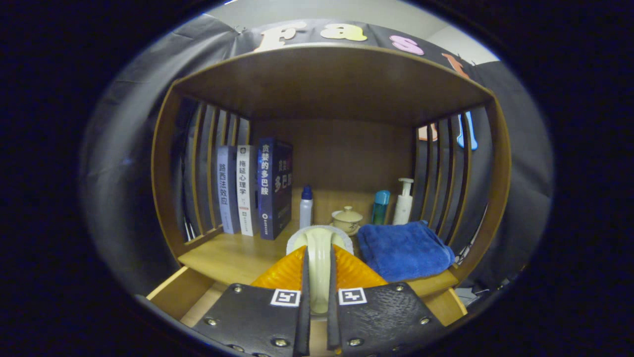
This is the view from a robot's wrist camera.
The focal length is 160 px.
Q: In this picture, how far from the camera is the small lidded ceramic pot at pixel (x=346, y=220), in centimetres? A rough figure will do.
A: Approx. 38 cm.
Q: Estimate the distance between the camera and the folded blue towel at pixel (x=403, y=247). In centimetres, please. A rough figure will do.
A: Approx. 24 cm.
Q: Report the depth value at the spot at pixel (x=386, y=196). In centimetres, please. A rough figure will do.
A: Approx. 38 cm.
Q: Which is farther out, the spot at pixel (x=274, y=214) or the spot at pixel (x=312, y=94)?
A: The spot at pixel (x=274, y=214).
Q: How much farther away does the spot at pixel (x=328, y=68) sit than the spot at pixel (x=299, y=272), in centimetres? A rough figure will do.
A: Approx. 8 cm.
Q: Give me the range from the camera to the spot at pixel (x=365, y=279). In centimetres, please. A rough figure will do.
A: Approx. 8 cm.
